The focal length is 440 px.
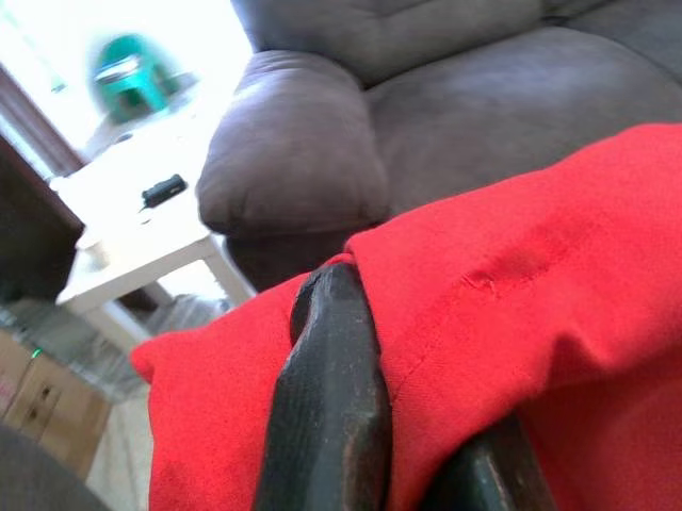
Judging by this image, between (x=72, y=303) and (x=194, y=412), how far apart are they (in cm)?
92.4

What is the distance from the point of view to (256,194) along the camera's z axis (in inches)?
21.39

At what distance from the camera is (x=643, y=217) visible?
0.070 metres

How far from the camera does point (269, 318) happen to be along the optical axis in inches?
3.92

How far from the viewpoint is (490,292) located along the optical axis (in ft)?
0.207

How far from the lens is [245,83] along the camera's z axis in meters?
0.819

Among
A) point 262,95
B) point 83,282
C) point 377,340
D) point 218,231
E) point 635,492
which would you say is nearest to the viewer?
point 377,340

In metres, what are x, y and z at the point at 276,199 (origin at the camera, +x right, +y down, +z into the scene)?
(-0.084, -0.069, 0.543)

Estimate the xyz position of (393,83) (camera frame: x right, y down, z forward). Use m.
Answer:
(0.104, -0.355, 0.896)

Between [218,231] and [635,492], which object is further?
[218,231]

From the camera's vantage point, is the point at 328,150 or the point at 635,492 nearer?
the point at 635,492

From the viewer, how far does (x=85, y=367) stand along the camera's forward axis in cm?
115.7

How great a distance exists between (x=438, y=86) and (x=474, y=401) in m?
0.833

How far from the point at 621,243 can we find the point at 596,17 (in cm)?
102.9

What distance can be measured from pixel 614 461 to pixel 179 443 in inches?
3.26

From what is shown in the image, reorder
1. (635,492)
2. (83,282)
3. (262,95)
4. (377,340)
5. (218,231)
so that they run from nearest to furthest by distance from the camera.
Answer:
1. (377,340)
2. (635,492)
3. (218,231)
4. (262,95)
5. (83,282)

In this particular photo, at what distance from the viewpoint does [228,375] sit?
8.9 centimetres

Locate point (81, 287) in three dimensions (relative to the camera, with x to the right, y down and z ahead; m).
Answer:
(-0.519, 0.067, 0.855)

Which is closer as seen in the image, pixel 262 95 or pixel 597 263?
pixel 597 263

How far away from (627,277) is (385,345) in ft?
0.124

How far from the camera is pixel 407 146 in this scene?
69.1 cm

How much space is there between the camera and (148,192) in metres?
1.001
